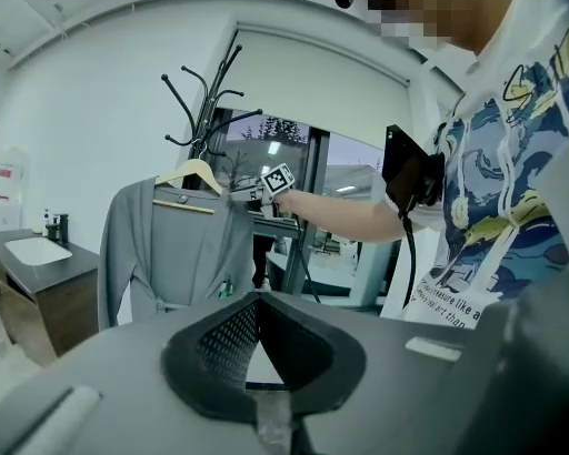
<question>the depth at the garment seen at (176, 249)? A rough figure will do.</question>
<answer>Around 45 centimeters.</answer>
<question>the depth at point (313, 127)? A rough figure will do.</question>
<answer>Around 96 centimeters.</answer>
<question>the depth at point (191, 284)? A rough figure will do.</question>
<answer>Around 48 centimeters.</answer>
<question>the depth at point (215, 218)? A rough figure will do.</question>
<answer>Around 49 centimeters.</answer>
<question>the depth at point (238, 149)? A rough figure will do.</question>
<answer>Around 100 centimeters.</answer>
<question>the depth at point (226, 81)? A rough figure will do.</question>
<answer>Around 80 centimeters.</answer>
